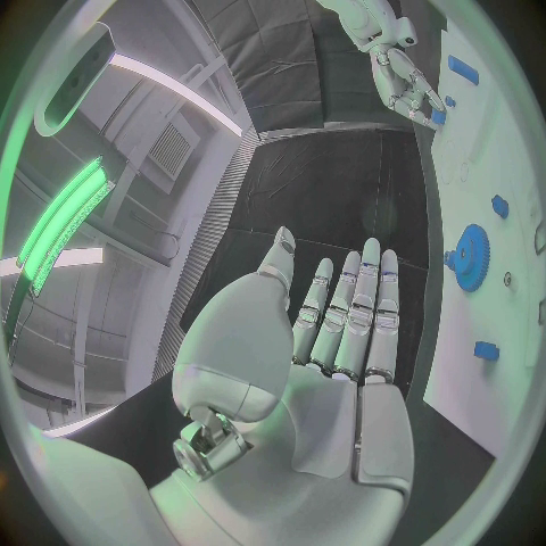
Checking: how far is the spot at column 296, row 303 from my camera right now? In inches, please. About 29.6 inches.
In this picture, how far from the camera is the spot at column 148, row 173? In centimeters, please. About 138.1 centimeters.
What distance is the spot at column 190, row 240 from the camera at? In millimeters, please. The spot at column 190, row 240 sits about 1456 millimeters away.
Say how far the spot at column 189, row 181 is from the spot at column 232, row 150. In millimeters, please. About 749 millimeters, straight-line.
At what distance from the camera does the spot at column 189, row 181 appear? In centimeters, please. Somewhere near 181.2 centimeters.
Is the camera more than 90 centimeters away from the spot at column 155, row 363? yes
